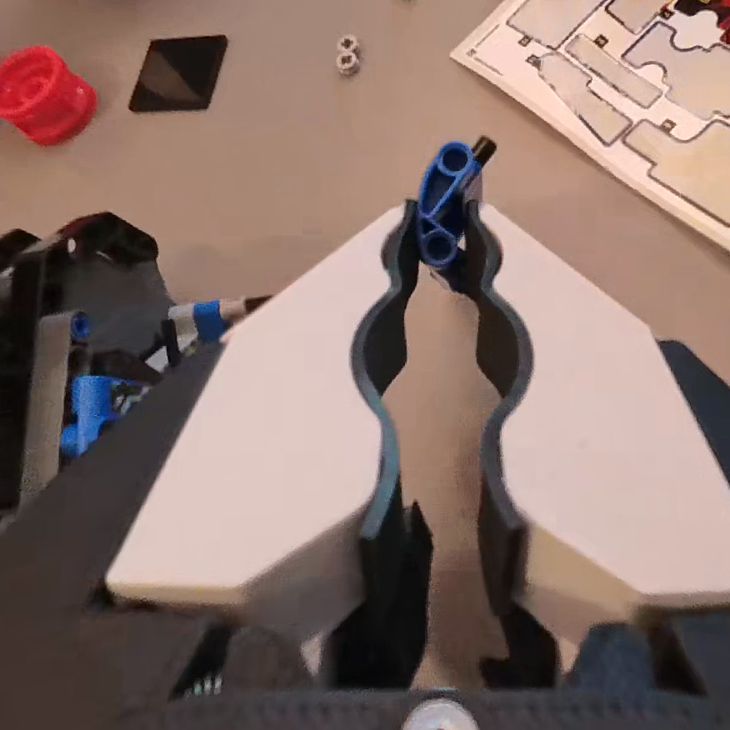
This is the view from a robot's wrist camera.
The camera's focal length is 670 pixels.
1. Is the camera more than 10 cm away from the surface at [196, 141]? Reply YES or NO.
YES
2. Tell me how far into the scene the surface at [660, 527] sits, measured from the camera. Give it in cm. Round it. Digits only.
7
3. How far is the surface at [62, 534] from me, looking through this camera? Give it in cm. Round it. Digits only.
8
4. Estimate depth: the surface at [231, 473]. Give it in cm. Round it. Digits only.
8
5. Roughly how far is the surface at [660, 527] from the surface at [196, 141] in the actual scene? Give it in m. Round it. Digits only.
0.22
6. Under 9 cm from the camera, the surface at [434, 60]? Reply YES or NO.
NO
